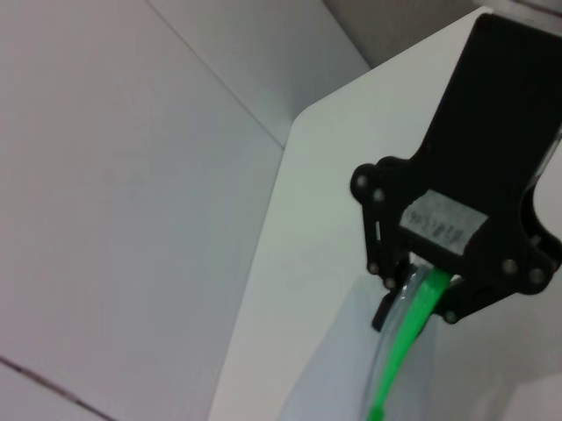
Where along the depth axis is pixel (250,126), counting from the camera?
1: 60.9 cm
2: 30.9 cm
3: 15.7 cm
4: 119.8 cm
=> 1
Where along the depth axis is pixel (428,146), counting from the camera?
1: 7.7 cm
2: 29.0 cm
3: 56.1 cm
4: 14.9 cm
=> 4
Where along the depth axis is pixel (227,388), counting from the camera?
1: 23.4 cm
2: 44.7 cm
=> 2
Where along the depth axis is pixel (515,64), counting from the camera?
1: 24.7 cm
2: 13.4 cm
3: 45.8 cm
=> 2
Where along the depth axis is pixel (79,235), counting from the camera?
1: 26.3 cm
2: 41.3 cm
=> 2
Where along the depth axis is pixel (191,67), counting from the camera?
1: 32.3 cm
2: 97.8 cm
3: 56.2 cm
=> 3
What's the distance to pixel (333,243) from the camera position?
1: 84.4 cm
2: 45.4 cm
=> 2
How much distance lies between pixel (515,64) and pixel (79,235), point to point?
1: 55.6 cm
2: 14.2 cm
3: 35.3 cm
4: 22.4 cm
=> 3
